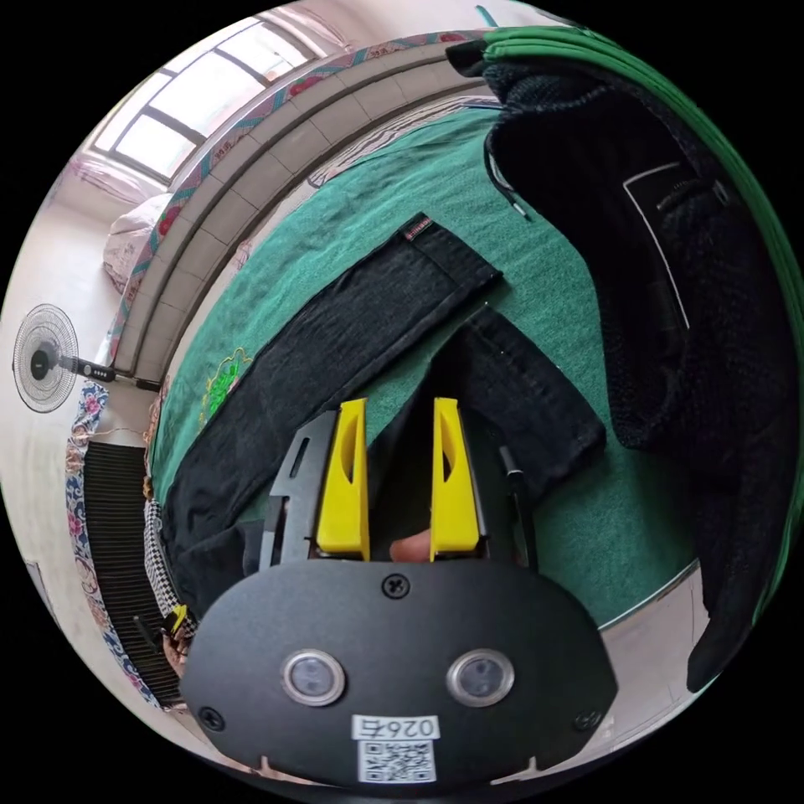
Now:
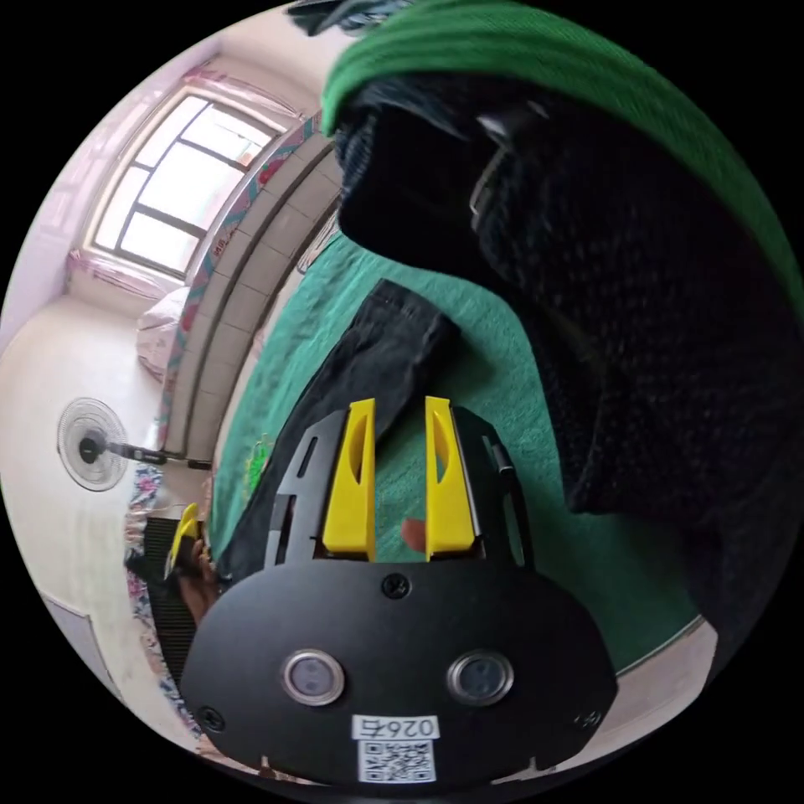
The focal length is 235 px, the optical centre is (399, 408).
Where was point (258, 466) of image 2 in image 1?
[224, 386]
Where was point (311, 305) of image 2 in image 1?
[327, 215]
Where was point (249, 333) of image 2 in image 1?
[228, 245]
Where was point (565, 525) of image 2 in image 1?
[595, 476]
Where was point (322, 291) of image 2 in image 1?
[344, 204]
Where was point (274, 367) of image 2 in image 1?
[264, 276]
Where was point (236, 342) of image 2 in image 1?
[211, 253]
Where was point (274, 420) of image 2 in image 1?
[255, 333]
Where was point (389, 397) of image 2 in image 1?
[431, 321]
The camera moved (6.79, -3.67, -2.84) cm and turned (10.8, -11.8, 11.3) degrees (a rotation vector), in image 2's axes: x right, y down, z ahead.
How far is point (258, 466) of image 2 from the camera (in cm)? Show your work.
Same point in image 1: (224, 386)
Lens distortion: too large to triangulate
Estimated depth ≈ 46.7 cm
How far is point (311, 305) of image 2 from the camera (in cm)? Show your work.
Same point in image 1: (327, 215)
Lens distortion: too large to triangulate
Estimated depth ≈ 43.3 cm
